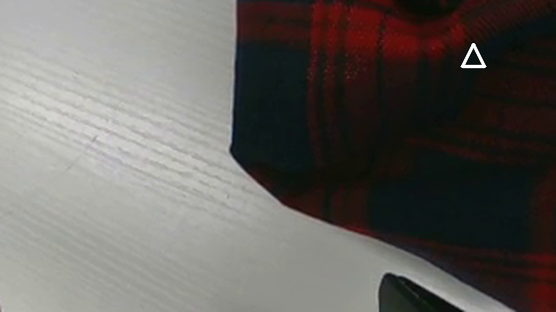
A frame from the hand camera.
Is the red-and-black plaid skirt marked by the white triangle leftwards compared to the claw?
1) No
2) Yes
1
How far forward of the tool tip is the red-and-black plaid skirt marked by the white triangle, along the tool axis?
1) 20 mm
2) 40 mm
2
